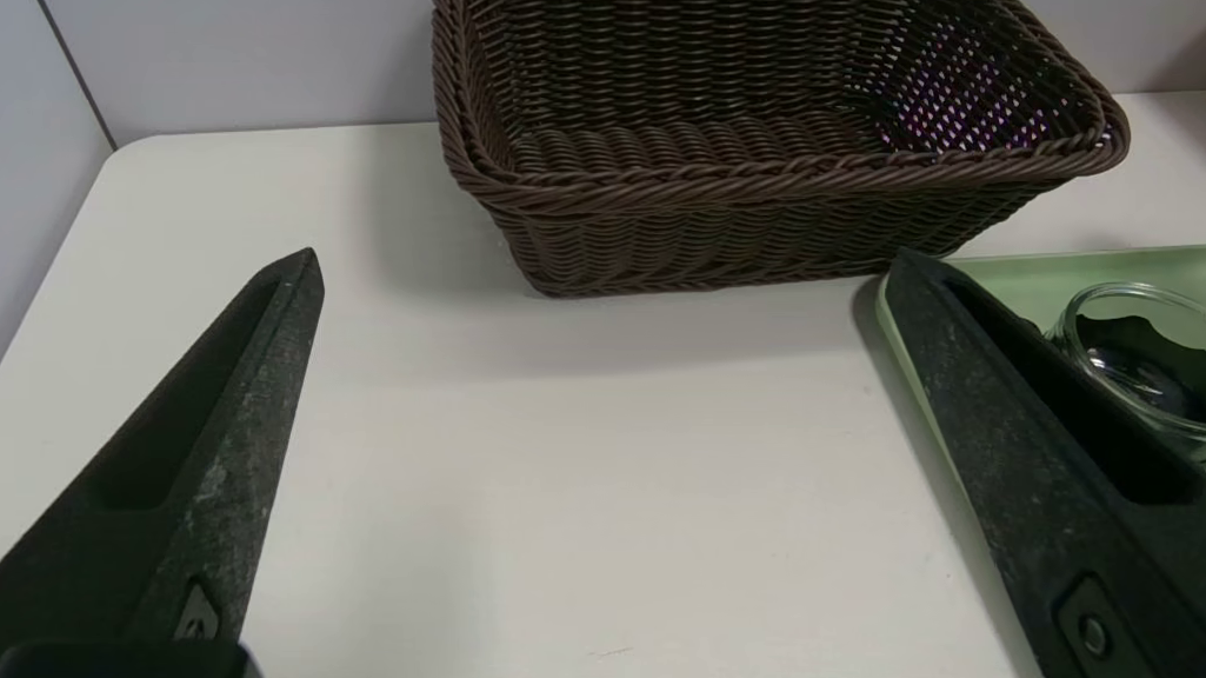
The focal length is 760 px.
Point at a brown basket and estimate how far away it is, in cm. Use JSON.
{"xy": [745, 113], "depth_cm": 48.0}
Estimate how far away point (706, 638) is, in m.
0.277
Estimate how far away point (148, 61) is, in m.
0.457
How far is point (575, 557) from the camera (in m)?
0.299
